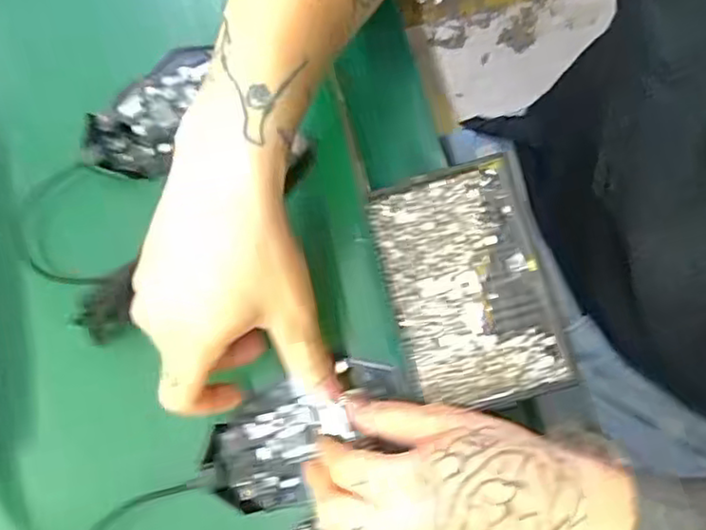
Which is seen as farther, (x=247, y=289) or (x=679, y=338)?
(x=679, y=338)

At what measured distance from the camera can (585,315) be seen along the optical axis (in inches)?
19.17

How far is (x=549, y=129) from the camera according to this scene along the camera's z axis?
1.695ft

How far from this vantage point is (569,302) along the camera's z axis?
501mm

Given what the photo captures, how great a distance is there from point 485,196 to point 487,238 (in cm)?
2.7

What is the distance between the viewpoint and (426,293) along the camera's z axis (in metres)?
0.381

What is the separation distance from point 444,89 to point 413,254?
91.1 centimetres

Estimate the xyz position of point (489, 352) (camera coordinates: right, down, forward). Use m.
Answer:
(0.077, 0.050, 0.370)

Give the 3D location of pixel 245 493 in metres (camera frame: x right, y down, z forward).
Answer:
(-0.059, 0.126, 0.373)

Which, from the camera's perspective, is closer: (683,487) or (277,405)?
(683,487)

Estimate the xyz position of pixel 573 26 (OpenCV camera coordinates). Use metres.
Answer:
(0.427, -0.461, 1.252)

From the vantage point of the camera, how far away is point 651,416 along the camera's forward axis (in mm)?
492

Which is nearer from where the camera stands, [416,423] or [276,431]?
[416,423]

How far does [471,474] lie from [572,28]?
1.164 m

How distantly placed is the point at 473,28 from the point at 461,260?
1.028 meters

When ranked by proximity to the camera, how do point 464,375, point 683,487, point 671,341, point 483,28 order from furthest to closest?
point 483,28
point 671,341
point 464,375
point 683,487

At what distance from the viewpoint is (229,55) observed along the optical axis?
317 mm

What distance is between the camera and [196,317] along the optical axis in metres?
0.311

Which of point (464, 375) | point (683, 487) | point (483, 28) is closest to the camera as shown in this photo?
point (683, 487)

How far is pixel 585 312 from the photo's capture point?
49.1 cm

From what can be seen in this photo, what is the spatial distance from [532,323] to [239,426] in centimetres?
17.6

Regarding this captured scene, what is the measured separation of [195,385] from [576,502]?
0.611 feet

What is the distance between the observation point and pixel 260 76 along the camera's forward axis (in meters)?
0.308
